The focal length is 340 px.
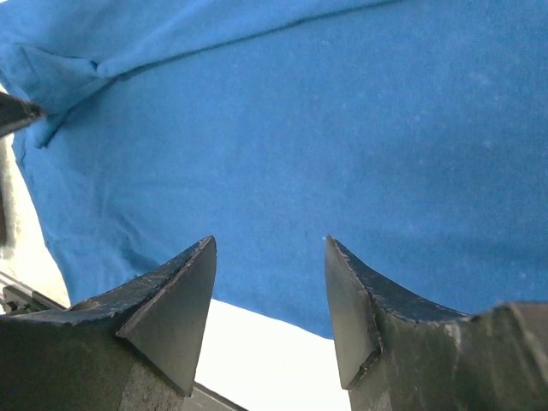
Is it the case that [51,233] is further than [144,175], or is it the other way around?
[51,233]

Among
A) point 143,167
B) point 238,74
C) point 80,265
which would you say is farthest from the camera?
point 80,265

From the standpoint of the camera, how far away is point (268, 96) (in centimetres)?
24.4

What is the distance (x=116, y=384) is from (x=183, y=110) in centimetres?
25.5

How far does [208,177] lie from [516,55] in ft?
0.728

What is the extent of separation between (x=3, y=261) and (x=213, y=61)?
548 millimetres

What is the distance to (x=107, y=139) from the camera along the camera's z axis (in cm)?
34.4

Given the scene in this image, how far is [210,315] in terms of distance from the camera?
0.317 m

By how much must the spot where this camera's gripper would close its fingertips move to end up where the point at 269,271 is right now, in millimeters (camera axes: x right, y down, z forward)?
(-4, 35, 121)

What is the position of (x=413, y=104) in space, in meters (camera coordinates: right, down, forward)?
(0.078, -0.058, 0.195)

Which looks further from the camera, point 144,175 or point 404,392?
point 144,175

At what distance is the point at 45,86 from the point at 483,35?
42.1cm

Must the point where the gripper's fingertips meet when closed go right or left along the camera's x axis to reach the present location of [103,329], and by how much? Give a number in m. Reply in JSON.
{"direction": "left", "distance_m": 0.025}

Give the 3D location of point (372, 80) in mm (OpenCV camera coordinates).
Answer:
(56, -75, 204)

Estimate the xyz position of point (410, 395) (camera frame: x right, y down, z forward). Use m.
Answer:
(0.022, 0.033, 0.057)

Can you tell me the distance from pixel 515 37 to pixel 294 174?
14.6 cm

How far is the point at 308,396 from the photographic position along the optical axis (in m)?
0.273

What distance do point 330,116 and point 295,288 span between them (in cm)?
13.1

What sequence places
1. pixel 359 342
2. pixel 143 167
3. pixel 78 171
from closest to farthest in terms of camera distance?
1. pixel 359 342
2. pixel 143 167
3. pixel 78 171

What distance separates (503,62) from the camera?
170 mm

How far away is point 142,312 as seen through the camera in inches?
2.87

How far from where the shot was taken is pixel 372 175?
8.47 inches

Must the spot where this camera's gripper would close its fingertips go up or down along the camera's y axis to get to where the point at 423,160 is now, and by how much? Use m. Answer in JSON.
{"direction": "up", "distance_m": 0.044}

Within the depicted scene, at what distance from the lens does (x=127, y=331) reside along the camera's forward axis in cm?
6.5

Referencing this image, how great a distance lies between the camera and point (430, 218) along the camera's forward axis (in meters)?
0.201

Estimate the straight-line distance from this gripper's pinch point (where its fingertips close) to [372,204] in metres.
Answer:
0.096

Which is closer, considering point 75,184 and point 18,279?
point 75,184
